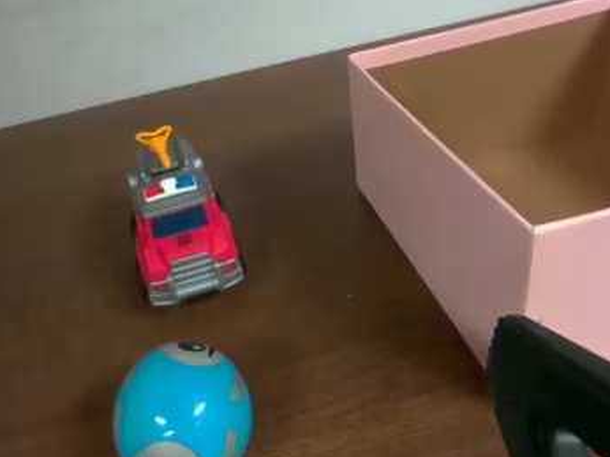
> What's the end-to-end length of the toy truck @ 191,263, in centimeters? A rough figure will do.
Maybe 11cm.
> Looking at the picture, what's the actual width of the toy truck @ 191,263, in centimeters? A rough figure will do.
Somewhere near 6cm.
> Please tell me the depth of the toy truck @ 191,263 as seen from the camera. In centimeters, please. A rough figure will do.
Looks like 33cm.
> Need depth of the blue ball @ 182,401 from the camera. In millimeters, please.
The depth is 228mm.
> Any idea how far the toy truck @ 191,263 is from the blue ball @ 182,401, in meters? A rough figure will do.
Looks like 0.11m.
